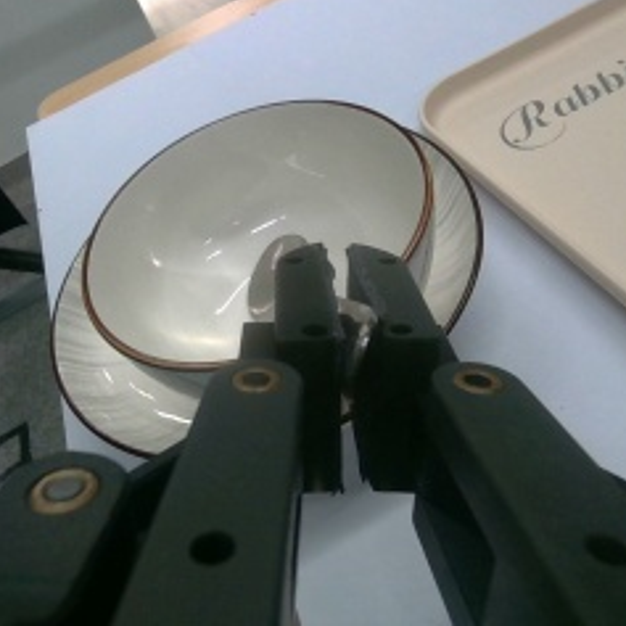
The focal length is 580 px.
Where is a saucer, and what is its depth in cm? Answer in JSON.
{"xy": [130, 397], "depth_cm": 21.4}
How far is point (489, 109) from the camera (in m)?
0.294
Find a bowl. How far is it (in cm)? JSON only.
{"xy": [310, 170], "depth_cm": 22.1}
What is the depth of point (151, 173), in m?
0.219
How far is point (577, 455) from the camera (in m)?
0.063
